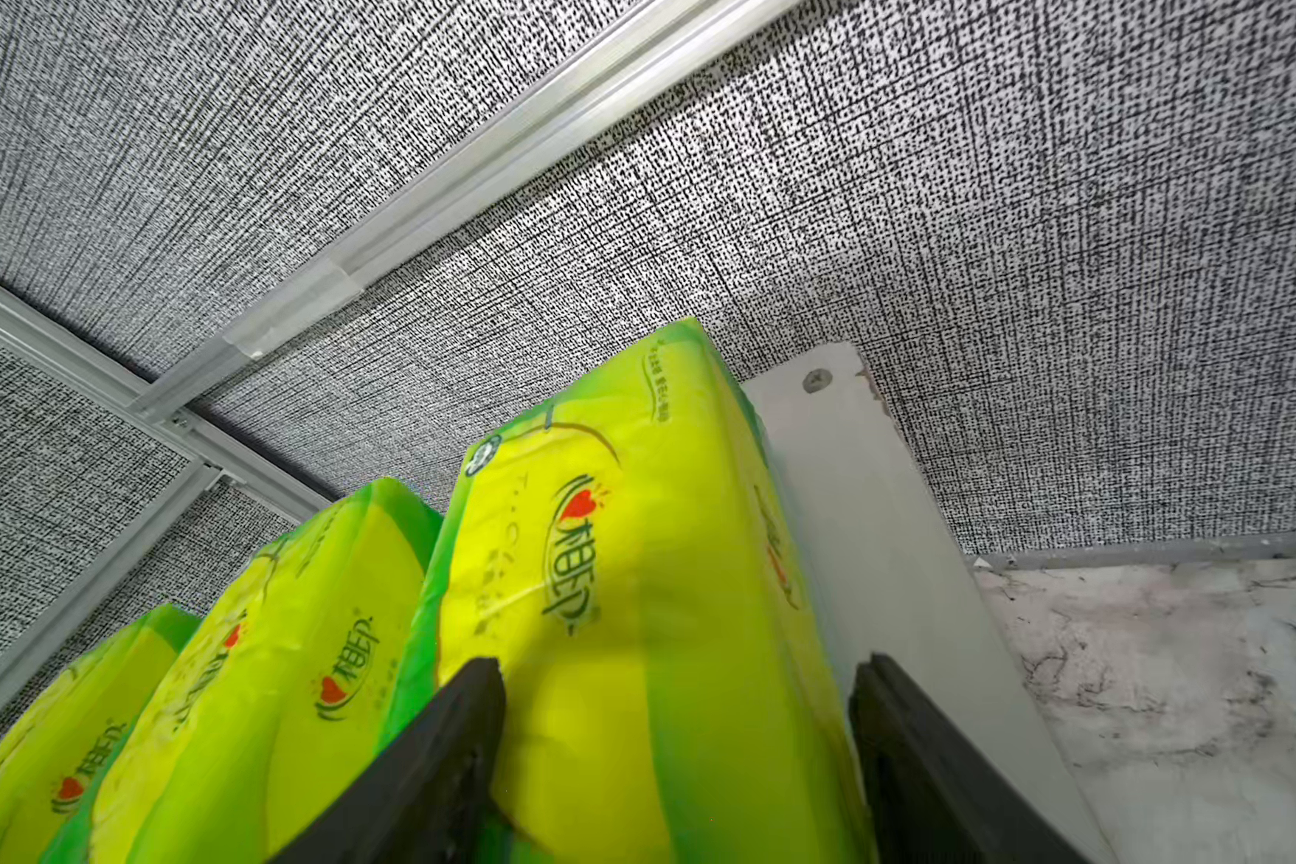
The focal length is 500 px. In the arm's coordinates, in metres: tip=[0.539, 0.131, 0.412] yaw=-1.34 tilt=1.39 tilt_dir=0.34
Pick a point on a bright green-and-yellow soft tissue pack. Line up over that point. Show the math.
Bright green-and-yellow soft tissue pack: pixel (603, 530)
Spot straight below the gripper: (681, 691)
Error right in the picture: about -0.006 m
Error up in the picture: about 0.023 m
Picture right, in the arm's axes = (cos(yaw), sin(yaw)) = (cos(-1.34), sin(-1.34)) = (0.229, -0.973)
Picture up, in the arm's axes = (-sin(yaw), cos(yaw)) = (0.973, 0.229)
Move = error right * picture right + error up * picture up = -0.006 * (0.229, -0.973) + 0.023 * (0.973, 0.229) = (0.021, 0.011) m
Goal = tip + move = (0.539, 0.131) + (0.021, 0.011) = (0.560, 0.142) m
Length of the move = sqrt(0.021^2 + 0.011^2) = 0.024 m
Lined up before the move (within 0.02 m)? 0.024 >= 0.02, so no
